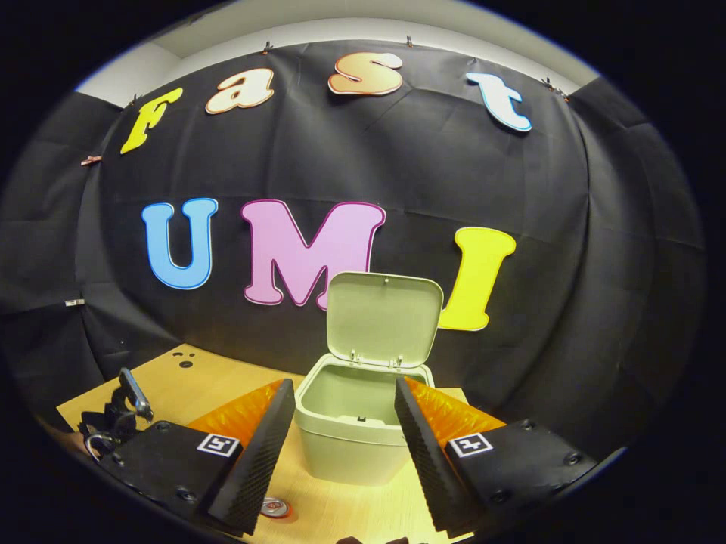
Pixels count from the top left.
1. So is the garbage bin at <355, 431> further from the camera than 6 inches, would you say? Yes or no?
Yes
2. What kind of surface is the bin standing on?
A light wooden tabletop
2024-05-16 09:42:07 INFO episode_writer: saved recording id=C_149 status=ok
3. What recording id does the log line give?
The recording id in the log line is C_149.
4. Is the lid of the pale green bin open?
Yes, the lid of the bin is standing open.
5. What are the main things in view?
Gripper fingers, a bin, colourful letters, black cloth, a table
